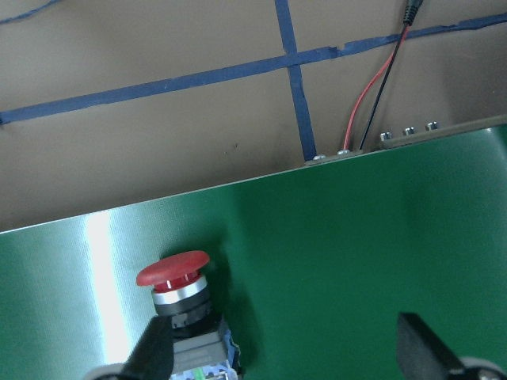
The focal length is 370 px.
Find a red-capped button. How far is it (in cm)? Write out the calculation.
Location: (177, 271)
Endpoints: (137, 284), (208, 261)
Size in pixels = √((208 − 137)² + (284 − 261)²) = 75 px
Actual size ≈ 4.0 cm
Depth = focal length × actual size / size in pixels = 370 × 4.0 / 75 = 19.7 cm
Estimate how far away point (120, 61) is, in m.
0.287
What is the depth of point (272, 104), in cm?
28.4
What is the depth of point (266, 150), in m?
0.283
